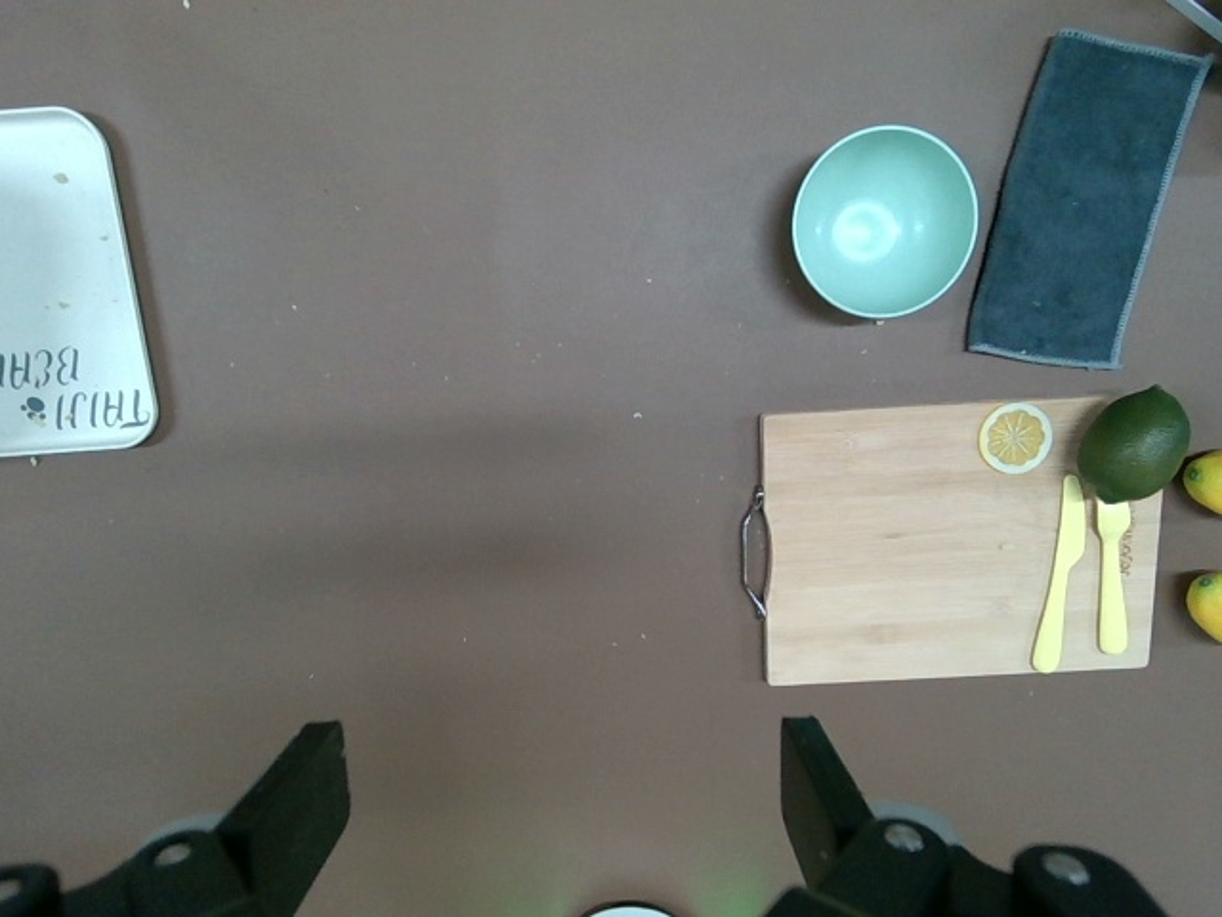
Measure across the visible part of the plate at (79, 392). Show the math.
Actual size ≈ 26.7 cm
Edges: (79, 113), (79, 449)
Apparent size = 449 - 113 = 336 px
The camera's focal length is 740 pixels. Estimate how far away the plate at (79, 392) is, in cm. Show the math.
Depth = focal length × actual size / apparent size = 740 × 26.7 / 336 = 58.8 cm
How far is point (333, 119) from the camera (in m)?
0.571
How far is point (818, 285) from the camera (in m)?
0.541
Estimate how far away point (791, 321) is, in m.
0.594
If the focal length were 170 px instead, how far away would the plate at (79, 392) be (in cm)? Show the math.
Depth = focal length × actual size / apparent size = 170 × 26.7 / 336 = 13.5 cm
